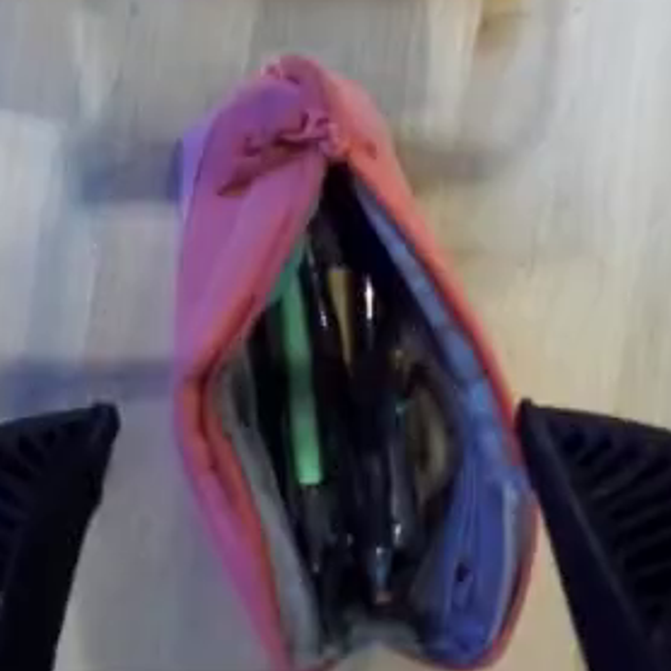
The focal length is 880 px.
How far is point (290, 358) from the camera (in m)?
0.333
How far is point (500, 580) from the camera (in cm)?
29.2
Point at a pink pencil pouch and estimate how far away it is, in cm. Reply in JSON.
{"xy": [286, 150], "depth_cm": 27.3}
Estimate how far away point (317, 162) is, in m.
0.270
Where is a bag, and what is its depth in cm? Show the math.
Location: (360, 568)
Edge pixels: (210, 116), (446, 666)
Span in pixels = √((446 - 210)² + (666 - 116)²) = 598 px
Real span ≈ 21.9 cm
Depth = focal length · real span / span in pixels = 880 · 21.9 / 598 = 32.2 cm
